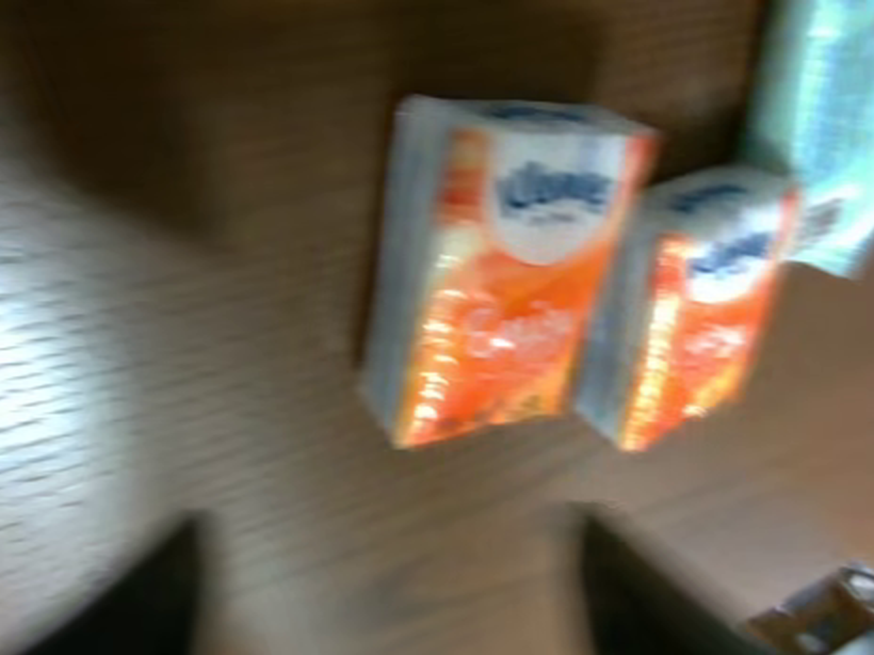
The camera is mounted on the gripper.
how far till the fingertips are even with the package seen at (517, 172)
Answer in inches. 1.9 inches
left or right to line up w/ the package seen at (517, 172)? right
